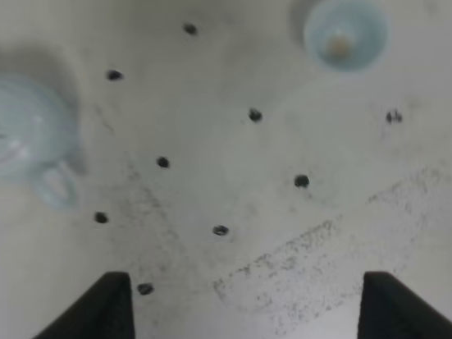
Q1. Suppose the image is mirrored across its horizontal midline. Is the pale blue teapot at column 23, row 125 then right or left of centre?
(A) right
(B) left
A1. (B) left

Q2. To lose sight of the pale blue teapot as quickly as possible by panning, which way should the camera go, left or right?
(A) right
(B) left
A2. (A) right

